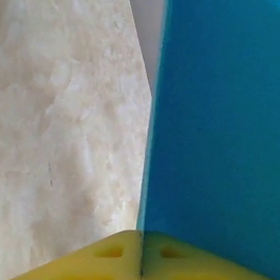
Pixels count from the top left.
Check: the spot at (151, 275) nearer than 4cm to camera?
No
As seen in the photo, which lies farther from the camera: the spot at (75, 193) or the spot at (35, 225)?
The spot at (75, 193)
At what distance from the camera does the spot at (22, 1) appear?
36.7cm
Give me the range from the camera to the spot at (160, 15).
69.4cm
